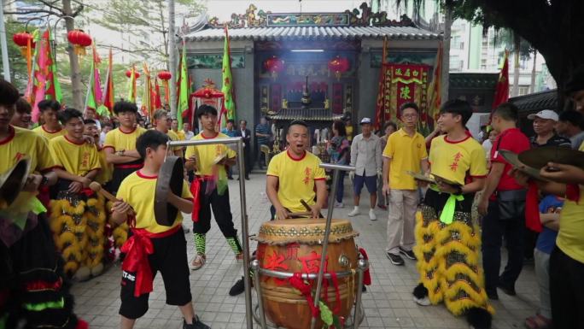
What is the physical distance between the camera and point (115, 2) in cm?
1980

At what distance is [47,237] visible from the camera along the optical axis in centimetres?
255

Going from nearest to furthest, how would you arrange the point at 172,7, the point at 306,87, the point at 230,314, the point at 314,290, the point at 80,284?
the point at 314,290, the point at 230,314, the point at 80,284, the point at 172,7, the point at 306,87

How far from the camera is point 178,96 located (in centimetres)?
1133

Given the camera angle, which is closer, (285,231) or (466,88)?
(285,231)

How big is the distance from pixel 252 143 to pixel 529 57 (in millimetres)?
13905

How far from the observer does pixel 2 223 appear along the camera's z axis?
208cm

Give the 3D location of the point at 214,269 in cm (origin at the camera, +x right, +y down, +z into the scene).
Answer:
(-96, 131, 430)

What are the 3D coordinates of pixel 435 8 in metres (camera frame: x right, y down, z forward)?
(1.68, -1.83, 4.05)

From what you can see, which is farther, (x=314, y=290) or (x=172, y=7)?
(x=172, y=7)

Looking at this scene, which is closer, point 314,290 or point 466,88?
point 314,290

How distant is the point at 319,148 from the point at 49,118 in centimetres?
642

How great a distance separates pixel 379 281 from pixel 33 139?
143 inches

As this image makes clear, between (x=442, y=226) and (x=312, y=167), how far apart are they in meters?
1.39

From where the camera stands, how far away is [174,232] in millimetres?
2785

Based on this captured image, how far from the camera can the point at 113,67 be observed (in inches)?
892

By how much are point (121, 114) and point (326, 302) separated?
3605 mm

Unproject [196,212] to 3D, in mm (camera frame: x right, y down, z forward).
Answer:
(-1020, 512, 3689)

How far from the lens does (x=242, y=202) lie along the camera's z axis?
200 cm

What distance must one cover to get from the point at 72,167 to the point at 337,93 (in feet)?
33.3

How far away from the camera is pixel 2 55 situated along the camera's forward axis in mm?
9773

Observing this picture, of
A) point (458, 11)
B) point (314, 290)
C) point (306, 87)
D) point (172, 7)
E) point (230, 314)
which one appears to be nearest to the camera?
point (314, 290)

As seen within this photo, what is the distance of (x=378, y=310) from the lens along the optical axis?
3355 mm
